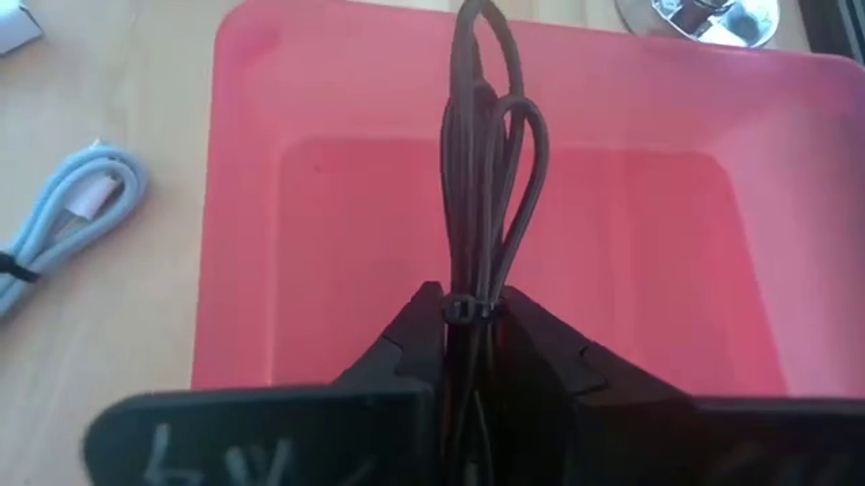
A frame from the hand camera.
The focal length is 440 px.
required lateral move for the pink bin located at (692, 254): Right.
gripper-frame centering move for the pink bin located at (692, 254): 12 cm to the right / 3 cm down.
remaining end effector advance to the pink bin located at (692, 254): 11 cm.
